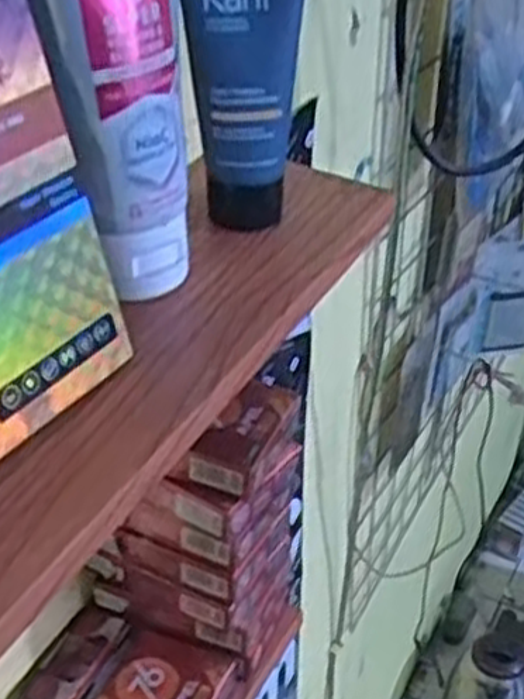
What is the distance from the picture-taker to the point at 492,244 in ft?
3.398

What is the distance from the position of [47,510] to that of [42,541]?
13mm

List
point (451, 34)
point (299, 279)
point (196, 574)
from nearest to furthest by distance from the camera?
point (299, 279) < point (196, 574) < point (451, 34)

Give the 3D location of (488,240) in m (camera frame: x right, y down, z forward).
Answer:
(0.237, -0.113, 1.021)

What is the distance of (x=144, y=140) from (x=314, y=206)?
11.9 centimetres

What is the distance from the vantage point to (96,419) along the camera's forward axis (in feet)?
1.121

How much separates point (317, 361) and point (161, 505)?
0.381 meters

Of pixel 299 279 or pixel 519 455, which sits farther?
pixel 519 455

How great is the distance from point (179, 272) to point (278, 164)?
0.066 meters

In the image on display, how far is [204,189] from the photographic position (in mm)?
446

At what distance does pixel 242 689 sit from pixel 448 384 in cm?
56.3

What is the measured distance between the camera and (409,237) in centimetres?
86.4

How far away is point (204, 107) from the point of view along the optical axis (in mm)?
413

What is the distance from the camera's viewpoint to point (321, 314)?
2.613 ft

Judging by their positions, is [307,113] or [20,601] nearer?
[20,601]

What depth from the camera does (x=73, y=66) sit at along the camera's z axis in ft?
1.135

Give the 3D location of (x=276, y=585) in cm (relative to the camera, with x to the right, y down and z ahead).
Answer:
(0.7, 12.5, 50.3)

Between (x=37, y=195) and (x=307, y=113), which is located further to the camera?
(x=307, y=113)

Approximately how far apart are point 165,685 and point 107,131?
0.265 meters

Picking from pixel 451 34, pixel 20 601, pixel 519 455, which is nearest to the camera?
pixel 20 601

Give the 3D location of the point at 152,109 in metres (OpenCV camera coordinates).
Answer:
(-0.037, -0.082, 0.360)

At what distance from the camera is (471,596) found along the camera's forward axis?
1739mm

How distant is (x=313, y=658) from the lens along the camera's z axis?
96.8cm
